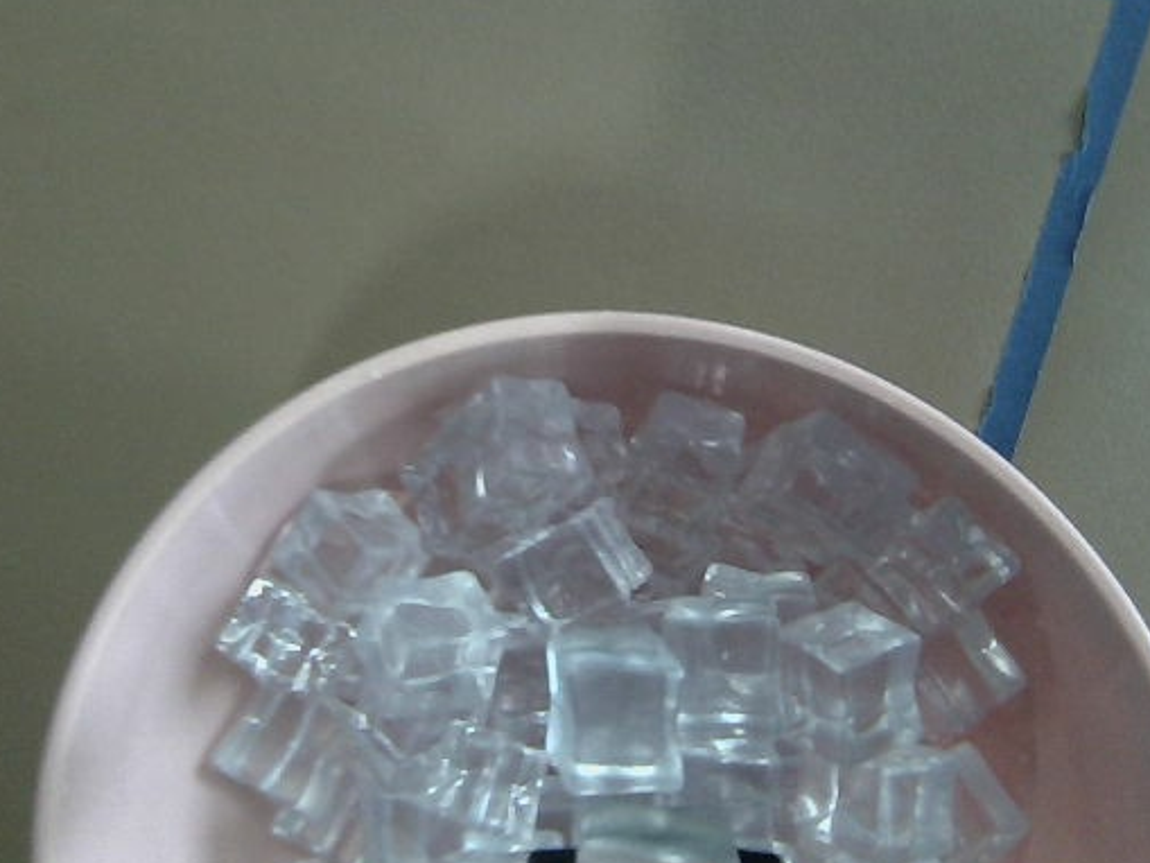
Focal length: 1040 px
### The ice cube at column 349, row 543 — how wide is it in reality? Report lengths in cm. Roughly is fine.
around 3 centimetres

